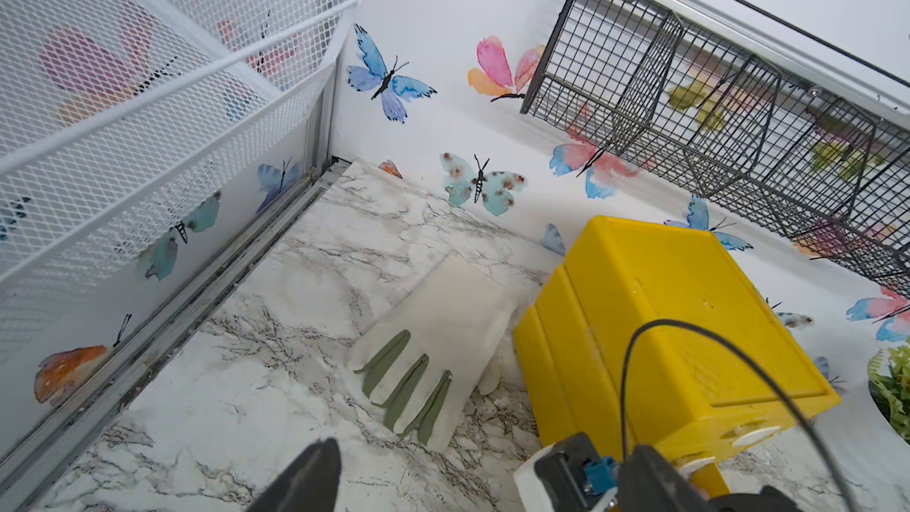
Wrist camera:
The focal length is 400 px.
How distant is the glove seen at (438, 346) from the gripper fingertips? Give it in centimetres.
roughly 41.4 centimetres
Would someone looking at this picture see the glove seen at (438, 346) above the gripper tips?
yes
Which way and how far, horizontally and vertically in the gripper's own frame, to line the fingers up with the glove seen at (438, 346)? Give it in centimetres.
left: 4.7 centimetres; down: 25.5 centimetres
